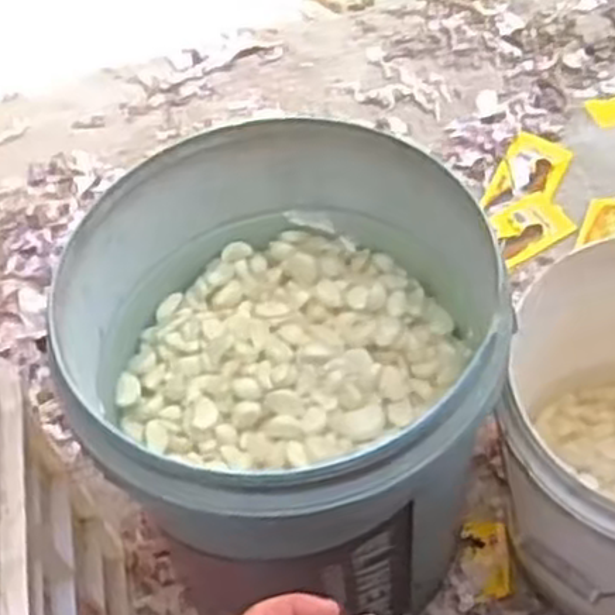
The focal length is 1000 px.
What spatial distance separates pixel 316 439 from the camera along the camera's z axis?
0.746 metres

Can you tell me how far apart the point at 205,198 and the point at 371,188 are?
0.435 ft

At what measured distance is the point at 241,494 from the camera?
58.6cm

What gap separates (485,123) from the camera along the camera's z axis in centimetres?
123.9

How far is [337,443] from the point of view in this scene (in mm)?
746

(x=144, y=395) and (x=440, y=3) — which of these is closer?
(x=144, y=395)

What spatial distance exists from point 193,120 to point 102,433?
2.488 ft

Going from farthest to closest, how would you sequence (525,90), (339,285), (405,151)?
(525,90), (339,285), (405,151)

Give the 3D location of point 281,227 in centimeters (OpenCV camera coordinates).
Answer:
(-2.1, -6.7, 83.8)

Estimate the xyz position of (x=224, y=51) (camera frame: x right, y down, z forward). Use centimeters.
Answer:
(-11.4, -35.5, 138.6)

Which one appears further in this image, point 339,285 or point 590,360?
point 590,360

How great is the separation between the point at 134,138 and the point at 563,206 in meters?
0.546

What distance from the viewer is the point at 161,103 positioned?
1.324 m

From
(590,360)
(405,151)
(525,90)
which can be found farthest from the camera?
(525,90)

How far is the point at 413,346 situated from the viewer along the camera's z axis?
2.571ft

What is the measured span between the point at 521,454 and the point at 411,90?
0.722m

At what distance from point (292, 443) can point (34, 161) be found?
66.9 centimetres

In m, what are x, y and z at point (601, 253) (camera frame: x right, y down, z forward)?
(0.244, -0.045, 0.810)

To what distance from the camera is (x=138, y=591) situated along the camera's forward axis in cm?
90.4

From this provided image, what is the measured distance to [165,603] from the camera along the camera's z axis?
897 millimetres

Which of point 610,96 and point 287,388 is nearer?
point 287,388

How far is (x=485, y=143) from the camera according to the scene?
1211 millimetres

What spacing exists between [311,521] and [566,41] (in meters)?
0.929
